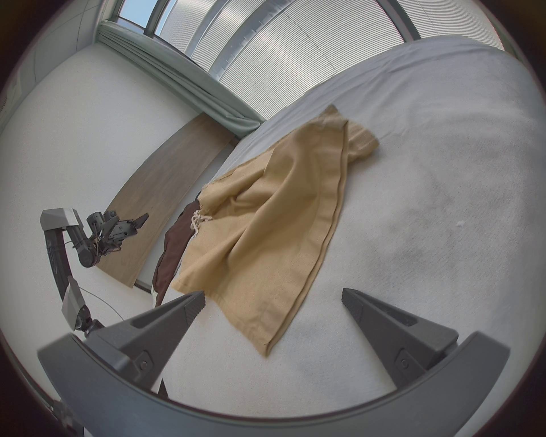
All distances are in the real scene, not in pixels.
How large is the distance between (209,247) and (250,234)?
0.15 m

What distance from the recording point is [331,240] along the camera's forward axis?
115 mm

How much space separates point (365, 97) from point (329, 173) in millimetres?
242

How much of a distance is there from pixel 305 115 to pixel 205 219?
42.2 cm

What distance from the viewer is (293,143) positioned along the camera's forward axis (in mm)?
141

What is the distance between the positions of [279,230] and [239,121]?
4.229 ft

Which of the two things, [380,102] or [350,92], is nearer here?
[380,102]

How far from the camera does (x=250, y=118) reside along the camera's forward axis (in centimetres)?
111.5

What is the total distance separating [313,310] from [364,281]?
41mm

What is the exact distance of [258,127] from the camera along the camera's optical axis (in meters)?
1.12

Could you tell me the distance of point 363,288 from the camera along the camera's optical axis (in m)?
0.08

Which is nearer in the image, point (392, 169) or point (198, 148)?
point (392, 169)

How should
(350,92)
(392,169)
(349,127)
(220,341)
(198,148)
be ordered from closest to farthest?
1. (392,169)
2. (220,341)
3. (349,127)
4. (350,92)
5. (198,148)

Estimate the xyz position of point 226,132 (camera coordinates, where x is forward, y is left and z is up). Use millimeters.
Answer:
(1251, 435, 827)

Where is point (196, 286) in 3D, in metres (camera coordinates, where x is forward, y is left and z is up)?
(0.171, 0.099, -0.088)

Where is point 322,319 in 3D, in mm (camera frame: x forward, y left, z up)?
(84, -34, -67)

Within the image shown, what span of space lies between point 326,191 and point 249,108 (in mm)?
1298

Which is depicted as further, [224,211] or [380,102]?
[224,211]

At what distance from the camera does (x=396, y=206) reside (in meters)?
0.09

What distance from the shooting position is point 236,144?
51.10 inches

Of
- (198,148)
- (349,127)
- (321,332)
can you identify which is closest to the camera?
(321,332)

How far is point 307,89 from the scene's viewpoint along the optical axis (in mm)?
863

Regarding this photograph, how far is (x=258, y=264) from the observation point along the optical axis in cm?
15.7
